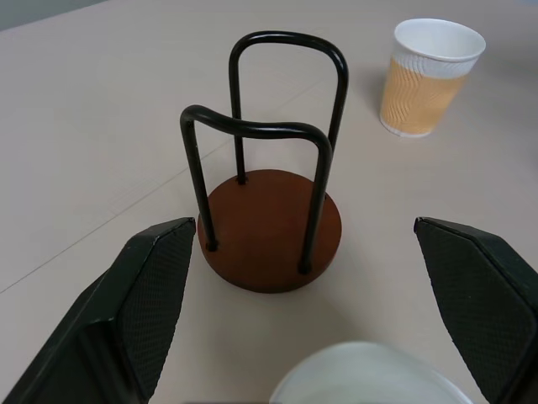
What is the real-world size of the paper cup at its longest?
Roughly 9.9 centimetres.

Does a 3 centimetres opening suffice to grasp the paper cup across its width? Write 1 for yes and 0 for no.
0

